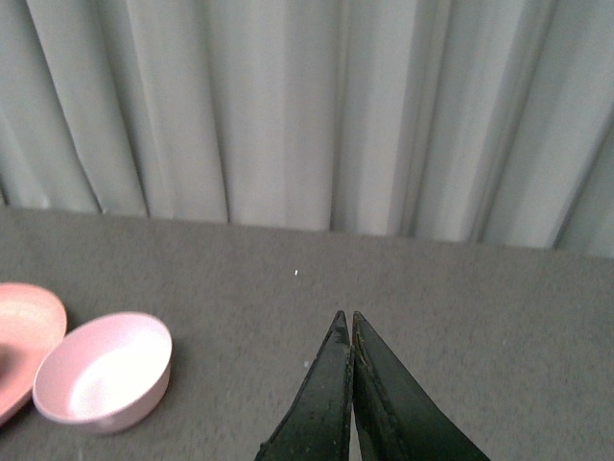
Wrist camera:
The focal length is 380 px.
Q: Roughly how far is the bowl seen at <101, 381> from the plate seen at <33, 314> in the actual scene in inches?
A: Around 5.8 inches
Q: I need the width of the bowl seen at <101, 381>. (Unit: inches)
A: Around 4.7 inches
